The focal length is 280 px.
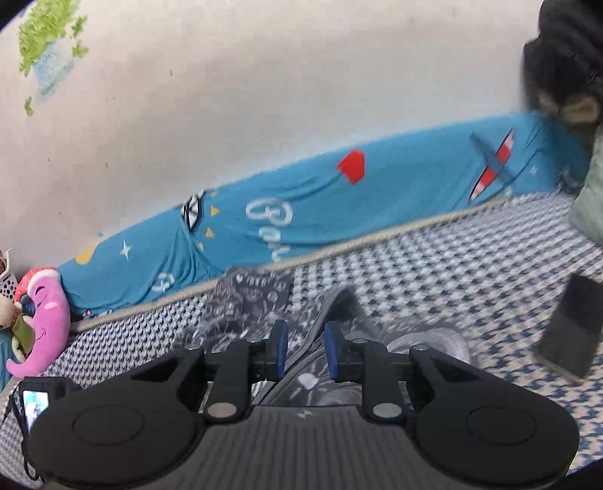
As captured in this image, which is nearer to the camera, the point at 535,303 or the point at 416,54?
the point at 535,303

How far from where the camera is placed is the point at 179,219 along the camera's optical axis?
21.82 inches

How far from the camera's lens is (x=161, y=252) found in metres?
0.575

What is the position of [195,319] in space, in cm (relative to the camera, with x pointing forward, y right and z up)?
(46.6, -19.4, -10.3)

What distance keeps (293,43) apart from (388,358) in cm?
58.6

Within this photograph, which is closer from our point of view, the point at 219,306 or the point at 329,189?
the point at 219,306

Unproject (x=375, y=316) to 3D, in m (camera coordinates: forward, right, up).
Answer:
(0.338, 0.088, -0.069)

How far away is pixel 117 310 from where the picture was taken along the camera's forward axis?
0.605 m

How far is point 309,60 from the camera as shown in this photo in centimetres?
45.3

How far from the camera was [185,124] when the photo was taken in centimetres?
53.1

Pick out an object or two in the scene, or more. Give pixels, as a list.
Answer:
- black phone (570, 332)
- pink plush toy (43, 320)
- dark plush (561, 60)

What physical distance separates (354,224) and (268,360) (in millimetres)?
424

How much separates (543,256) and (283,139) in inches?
20.26

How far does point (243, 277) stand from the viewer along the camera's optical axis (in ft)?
1.434

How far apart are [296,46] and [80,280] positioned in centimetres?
82.6

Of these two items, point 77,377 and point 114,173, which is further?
point 114,173

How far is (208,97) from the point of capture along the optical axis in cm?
50.0

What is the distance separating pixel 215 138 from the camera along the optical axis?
1.788 feet
